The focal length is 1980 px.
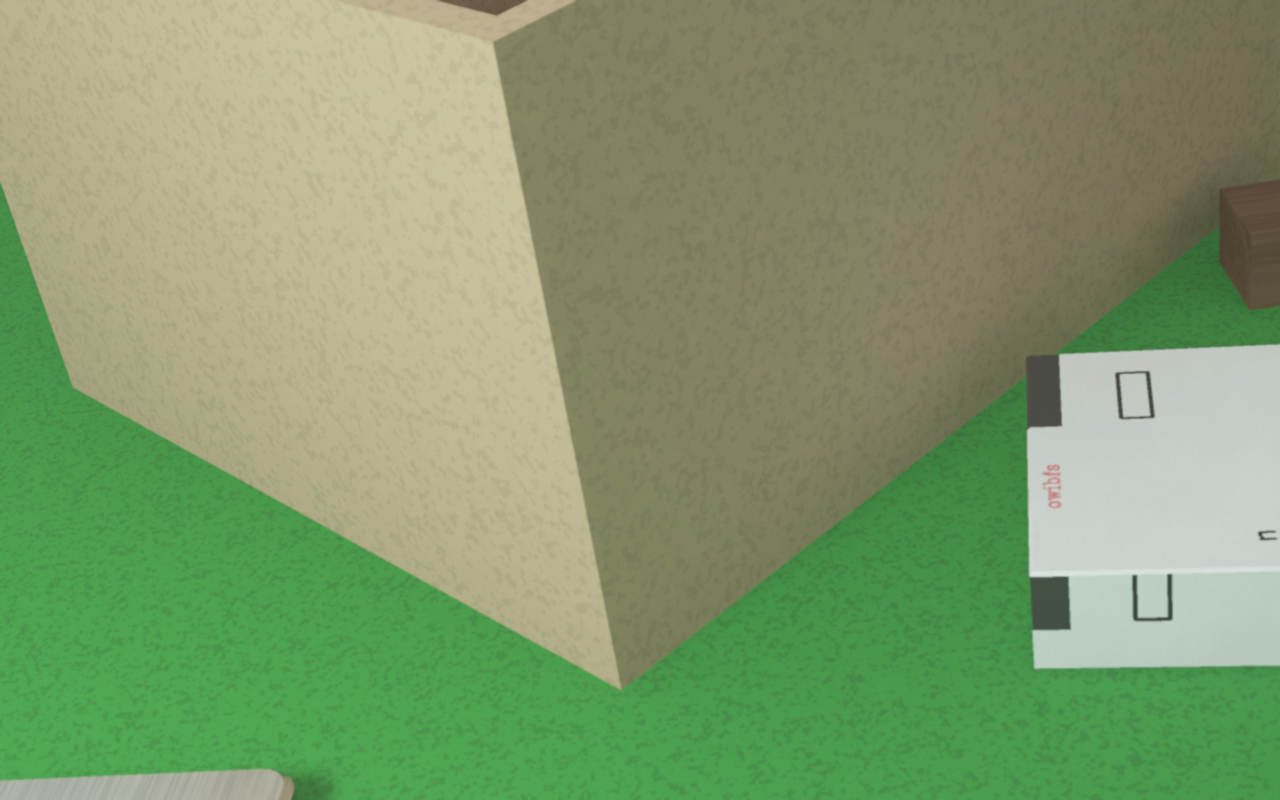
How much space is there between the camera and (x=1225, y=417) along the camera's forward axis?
49.4cm

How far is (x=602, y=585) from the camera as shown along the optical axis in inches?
18.43

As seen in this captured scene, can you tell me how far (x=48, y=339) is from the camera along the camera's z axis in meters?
0.686

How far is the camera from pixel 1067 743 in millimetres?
447

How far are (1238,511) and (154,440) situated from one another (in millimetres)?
330

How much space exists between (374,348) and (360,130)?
0.066 metres

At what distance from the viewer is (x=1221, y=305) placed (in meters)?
0.593

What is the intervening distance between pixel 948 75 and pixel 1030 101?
40 mm

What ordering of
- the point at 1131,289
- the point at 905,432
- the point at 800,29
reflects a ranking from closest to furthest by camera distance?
the point at 800,29 → the point at 905,432 → the point at 1131,289

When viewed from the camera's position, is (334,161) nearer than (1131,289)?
Yes

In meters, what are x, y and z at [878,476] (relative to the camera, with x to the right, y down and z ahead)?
(0.065, 0.021, 0.537)

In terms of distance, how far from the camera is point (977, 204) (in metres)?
0.533

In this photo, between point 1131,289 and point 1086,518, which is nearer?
point 1086,518

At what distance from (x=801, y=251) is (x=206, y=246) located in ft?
0.534

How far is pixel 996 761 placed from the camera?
44.5cm

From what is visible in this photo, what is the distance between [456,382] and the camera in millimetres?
471

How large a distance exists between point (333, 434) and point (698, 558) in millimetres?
109

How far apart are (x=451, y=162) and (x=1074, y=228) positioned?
22.0 cm

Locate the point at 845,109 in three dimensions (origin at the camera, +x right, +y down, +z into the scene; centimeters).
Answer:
(5.0, -7.0, 48.1)

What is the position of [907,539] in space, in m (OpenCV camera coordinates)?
(0.070, 0.036, 0.519)

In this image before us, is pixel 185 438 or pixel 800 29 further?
pixel 185 438

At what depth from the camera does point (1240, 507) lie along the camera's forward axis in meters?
0.463

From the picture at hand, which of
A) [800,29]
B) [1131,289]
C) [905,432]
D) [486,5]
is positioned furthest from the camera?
[486,5]
